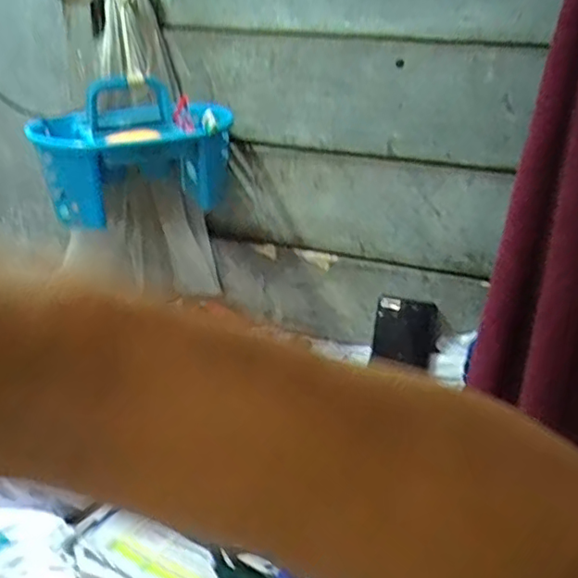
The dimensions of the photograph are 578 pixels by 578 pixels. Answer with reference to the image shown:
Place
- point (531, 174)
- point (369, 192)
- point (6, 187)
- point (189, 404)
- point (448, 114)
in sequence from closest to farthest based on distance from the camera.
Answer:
point (189, 404), point (531, 174), point (448, 114), point (369, 192), point (6, 187)

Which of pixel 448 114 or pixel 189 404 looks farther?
pixel 448 114

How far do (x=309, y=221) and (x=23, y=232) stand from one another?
0.484 meters

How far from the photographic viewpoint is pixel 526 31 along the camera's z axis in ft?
1.902

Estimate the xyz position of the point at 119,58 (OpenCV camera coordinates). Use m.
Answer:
(-0.208, -0.283, 0.716)

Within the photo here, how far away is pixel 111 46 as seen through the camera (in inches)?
28.00

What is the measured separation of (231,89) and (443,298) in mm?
388

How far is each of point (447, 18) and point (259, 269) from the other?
0.398 m

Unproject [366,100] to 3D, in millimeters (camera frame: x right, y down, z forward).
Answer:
(93, -227, 701)

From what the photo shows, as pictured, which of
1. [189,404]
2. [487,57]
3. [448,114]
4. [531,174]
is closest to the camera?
[189,404]

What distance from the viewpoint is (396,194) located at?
0.735 metres

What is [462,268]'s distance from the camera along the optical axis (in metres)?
0.748

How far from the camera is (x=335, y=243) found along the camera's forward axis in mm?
798

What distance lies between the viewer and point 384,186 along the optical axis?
2.416 feet

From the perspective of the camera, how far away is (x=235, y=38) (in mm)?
723

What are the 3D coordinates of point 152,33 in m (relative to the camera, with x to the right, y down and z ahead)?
(-0.171, -0.319, 0.727)

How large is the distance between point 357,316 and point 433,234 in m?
0.159

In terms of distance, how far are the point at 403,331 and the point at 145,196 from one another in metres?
0.390

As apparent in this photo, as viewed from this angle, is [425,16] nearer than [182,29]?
Yes

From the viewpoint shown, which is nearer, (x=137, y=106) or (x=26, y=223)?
(x=137, y=106)

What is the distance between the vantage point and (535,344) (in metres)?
0.543

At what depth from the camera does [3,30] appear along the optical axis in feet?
2.631

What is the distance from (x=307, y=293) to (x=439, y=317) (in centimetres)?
18.5
